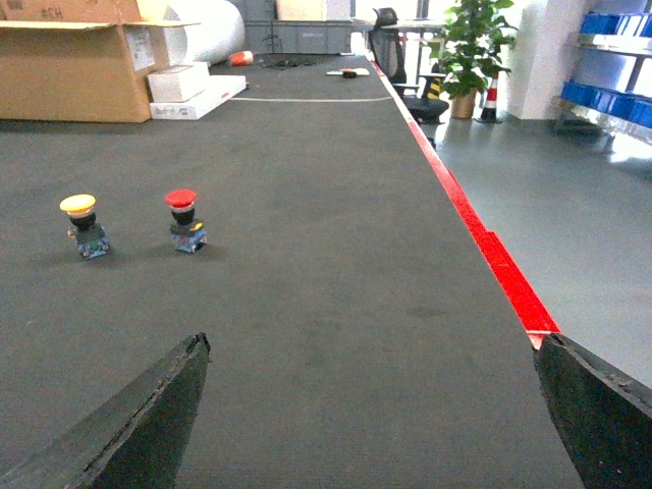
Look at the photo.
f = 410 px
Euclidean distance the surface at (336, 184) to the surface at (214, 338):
0.453 metres
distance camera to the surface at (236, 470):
0.303 metres
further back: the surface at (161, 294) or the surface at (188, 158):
the surface at (188, 158)
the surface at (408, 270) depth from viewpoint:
0.529 metres
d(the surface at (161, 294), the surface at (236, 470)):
0.242 metres
